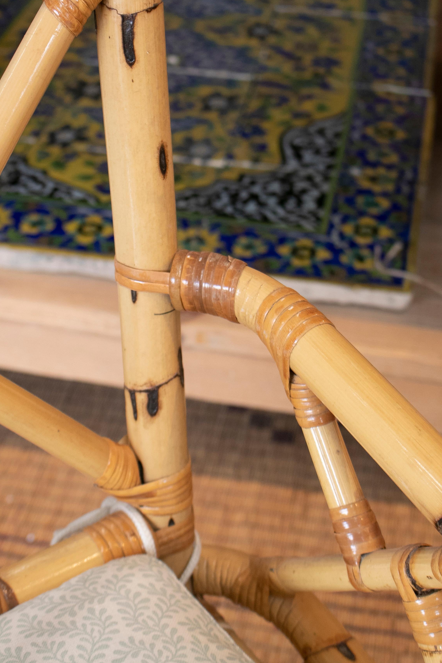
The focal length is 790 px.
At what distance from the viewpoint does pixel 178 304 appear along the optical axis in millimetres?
510

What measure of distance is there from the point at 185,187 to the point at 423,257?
14.2 inches

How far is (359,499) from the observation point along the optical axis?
0.48 m

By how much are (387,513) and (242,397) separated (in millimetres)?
312

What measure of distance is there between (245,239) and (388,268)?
0.63 ft

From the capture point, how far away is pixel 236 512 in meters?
1.20

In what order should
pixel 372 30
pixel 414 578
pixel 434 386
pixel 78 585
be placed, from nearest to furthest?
pixel 414 578, pixel 78 585, pixel 434 386, pixel 372 30

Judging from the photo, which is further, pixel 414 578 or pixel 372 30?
pixel 372 30

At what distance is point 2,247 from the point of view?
1.04m

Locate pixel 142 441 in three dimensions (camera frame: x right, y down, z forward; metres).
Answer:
(-0.06, 0.08, 0.59)

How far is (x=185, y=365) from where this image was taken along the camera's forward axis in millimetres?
1056

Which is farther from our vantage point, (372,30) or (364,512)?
(372,30)

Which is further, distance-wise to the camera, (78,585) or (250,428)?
(250,428)

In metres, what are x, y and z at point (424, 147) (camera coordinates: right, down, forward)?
(0.33, -0.30, 1.26)

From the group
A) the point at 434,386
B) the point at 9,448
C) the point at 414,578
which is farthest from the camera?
the point at 9,448

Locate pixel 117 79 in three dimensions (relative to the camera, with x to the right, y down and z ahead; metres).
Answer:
(-0.06, -0.15, 0.45)

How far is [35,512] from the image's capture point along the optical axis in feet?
3.90

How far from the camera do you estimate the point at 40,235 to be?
1065mm

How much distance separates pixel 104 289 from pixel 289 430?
0.45m

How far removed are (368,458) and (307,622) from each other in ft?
2.25

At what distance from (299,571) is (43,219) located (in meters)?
0.69

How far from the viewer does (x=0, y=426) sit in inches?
51.7

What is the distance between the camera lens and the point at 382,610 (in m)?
1.09
